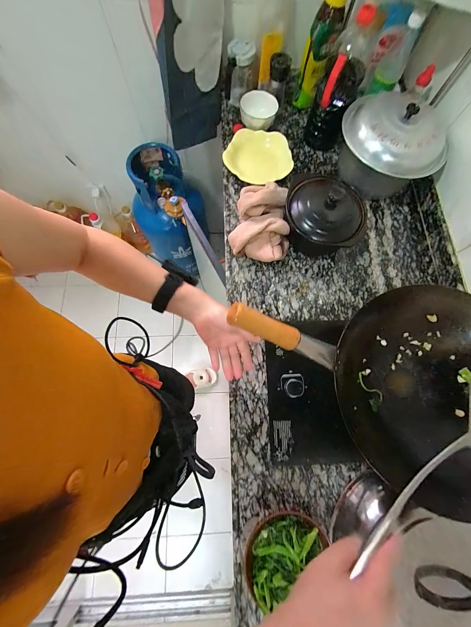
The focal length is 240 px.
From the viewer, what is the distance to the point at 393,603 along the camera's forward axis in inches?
7.96

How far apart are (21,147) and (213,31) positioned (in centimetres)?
80.3

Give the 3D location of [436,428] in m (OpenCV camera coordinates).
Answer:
(0.396, 0.229, 0.449)

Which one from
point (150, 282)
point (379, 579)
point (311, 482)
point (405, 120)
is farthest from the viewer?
point (405, 120)

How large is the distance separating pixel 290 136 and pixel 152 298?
766 millimetres

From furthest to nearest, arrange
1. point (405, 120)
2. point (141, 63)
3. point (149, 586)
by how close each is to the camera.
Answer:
point (149, 586)
point (141, 63)
point (405, 120)

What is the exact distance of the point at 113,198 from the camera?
1301mm

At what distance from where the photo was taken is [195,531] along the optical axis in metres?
1.143

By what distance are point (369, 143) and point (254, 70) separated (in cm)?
43.8

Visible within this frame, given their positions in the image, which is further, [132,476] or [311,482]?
[311,482]

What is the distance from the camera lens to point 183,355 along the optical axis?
1.337 meters

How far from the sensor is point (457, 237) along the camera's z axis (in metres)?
0.610

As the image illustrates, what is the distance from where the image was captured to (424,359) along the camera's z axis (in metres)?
0.495

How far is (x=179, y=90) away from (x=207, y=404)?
4.393 ft

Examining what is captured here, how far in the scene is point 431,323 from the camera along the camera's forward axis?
0.482 m

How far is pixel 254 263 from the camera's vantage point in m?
0.646

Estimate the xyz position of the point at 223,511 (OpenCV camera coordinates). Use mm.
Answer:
(-63, 1034, 1164)

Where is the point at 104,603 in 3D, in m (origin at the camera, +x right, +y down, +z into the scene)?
(-0.617, 1.374, 1.037)

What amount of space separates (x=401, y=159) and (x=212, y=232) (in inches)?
46.06

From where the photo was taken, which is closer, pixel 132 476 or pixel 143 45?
pixel 132 476

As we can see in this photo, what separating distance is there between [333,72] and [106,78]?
0.725 m

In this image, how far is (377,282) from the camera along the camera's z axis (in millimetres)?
637
